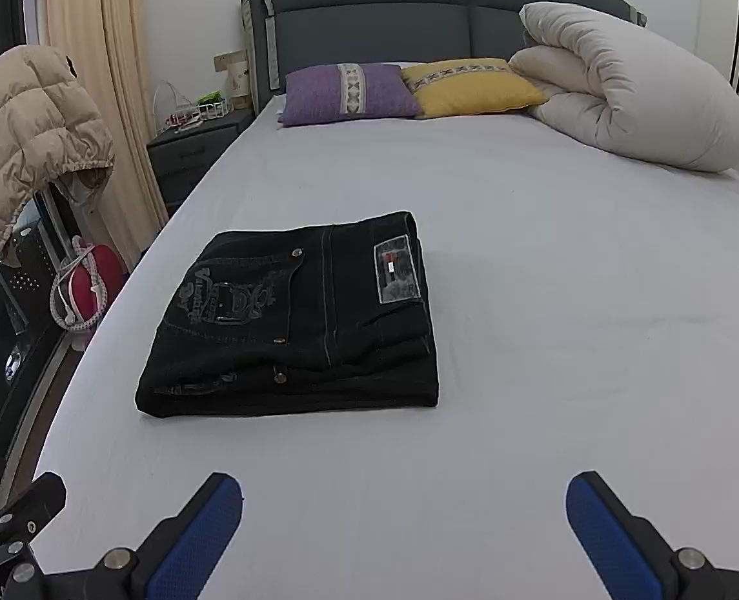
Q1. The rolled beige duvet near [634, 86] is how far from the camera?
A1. 28.4 inches.

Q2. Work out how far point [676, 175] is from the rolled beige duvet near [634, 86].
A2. 9.8 inches.

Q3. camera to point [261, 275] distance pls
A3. 14.6 inches.

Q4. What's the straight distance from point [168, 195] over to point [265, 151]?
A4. 42.6 inches.

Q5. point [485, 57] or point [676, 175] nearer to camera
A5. Point [676, 175].

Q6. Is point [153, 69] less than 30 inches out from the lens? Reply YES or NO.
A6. NO.

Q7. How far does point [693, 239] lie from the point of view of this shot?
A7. 19.4 inches.

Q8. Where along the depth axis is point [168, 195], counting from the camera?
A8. 65.8 inches.

